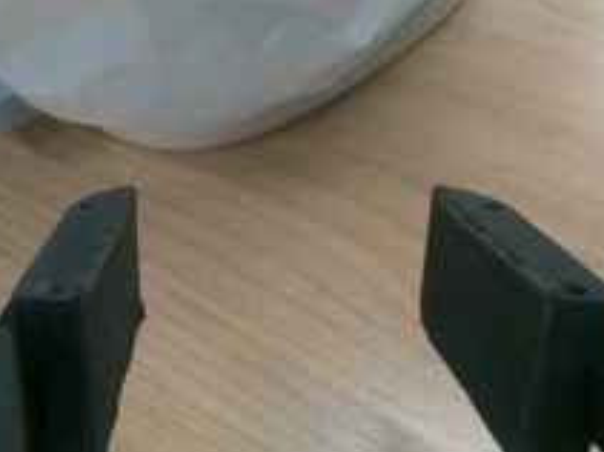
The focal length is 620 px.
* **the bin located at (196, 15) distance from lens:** 12 cm
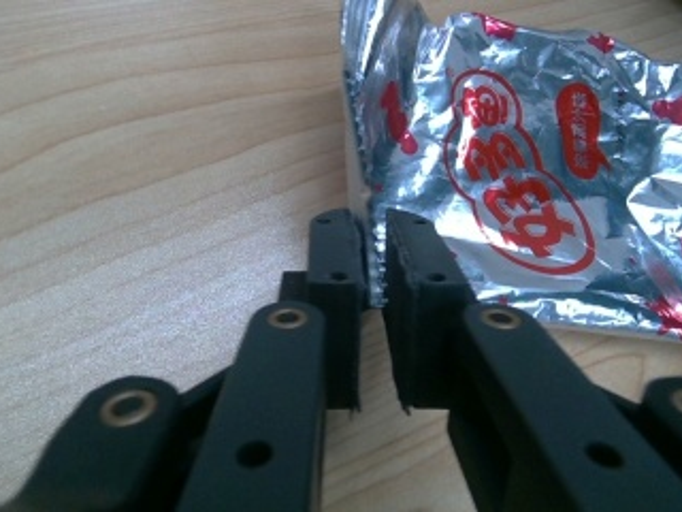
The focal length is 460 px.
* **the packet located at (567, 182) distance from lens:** 13 cm
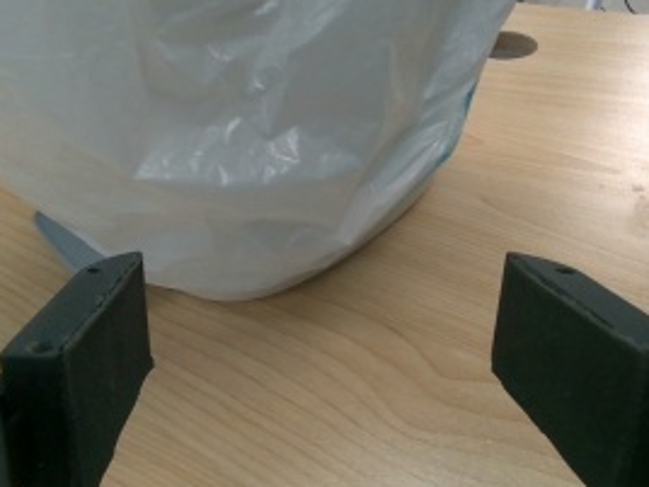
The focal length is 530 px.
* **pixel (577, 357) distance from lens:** 8 cm
